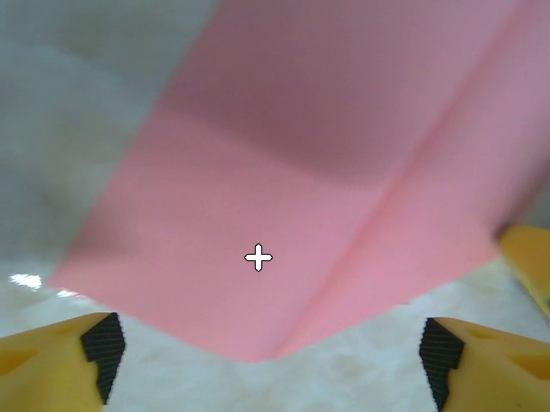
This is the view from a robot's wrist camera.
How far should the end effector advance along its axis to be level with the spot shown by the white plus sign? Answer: ~4.3 cm
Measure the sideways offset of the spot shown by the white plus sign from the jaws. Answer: left by 0.6 cm
